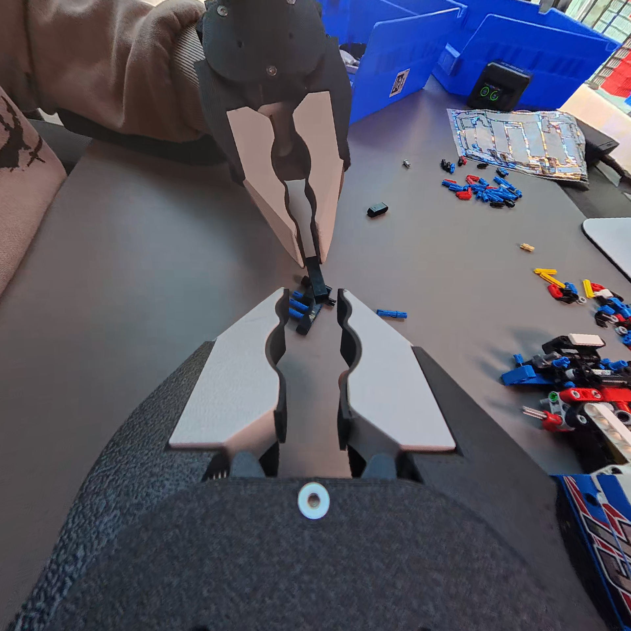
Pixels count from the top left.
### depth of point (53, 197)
21.9 cm

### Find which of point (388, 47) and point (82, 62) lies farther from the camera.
Point (388, 47)

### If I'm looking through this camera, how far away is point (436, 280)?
24.2 cm

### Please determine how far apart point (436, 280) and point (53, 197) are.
33.4 cm

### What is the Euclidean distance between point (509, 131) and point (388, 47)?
25.2 cm

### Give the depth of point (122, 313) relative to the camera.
17.9 cm

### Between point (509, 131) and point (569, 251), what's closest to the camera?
Point (569, 251)

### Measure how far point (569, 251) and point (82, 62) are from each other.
50.7 cm

